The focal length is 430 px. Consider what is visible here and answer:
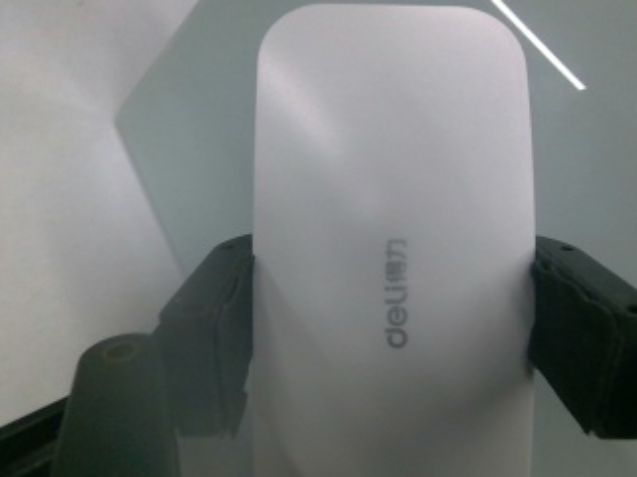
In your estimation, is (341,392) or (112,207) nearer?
(341,392)

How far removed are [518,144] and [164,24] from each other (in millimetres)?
258

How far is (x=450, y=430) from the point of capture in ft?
0.275

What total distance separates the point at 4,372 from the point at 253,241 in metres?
0.106

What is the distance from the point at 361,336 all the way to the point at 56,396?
0.112 meters

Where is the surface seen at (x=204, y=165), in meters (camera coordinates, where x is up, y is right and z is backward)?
(0.029, -0.046, -0.178)

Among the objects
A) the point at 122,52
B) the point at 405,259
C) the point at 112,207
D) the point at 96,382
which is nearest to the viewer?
the point at 96,382

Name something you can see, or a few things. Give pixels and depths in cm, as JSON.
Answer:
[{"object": "eraser", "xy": [393, 199], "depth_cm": 8.7}]

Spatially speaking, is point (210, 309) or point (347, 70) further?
point (347, 70)

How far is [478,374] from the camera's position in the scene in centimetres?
8.4

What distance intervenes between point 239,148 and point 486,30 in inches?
3.97

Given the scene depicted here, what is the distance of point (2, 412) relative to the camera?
13.5 cm

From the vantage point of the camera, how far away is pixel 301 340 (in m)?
0.087

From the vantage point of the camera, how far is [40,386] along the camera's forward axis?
143 millimetres

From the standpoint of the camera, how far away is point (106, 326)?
0.161m

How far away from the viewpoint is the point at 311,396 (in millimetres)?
87

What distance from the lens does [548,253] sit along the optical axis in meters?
0.085

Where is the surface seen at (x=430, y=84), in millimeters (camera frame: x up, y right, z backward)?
(33, 24, -90)
